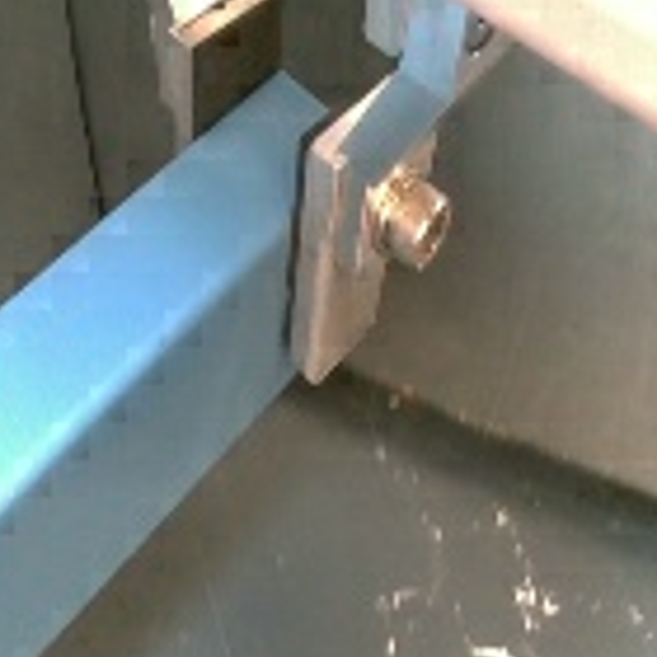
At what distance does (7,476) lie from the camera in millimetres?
108

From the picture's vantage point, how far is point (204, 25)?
0.140 m

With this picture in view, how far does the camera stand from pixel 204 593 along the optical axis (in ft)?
0.582

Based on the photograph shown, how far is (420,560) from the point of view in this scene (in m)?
0.186

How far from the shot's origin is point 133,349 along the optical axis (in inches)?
4.79

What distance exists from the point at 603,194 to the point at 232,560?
0.113 m

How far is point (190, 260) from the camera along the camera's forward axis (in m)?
0.131

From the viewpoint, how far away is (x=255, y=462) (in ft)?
0.653

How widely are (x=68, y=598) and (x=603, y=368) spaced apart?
133mm

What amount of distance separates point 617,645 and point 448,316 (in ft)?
0.235

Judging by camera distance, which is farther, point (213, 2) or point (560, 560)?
point (560, 560)

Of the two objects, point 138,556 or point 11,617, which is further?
point 138,556

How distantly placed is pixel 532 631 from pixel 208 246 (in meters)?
0.106

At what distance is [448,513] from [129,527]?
91 mm

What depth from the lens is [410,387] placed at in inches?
7.87

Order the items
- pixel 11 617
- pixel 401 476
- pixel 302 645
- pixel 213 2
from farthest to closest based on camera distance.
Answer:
1. pixel 401 476
2. pixel 302 645
3. pixel 213 2
4. pixel 11 617

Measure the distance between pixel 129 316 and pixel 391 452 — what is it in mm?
97

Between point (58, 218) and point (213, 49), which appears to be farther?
point (58, 218)

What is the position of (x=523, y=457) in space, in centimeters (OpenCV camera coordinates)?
(5.0, 2.6, 20.0)

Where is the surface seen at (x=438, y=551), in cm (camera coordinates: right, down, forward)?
(2.8, 4.2, 18.8)

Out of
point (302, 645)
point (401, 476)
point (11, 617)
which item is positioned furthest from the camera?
point (401, 476)

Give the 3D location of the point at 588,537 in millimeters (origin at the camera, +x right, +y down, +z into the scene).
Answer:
(65, 40, 193)

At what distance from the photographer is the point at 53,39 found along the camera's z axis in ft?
0.711
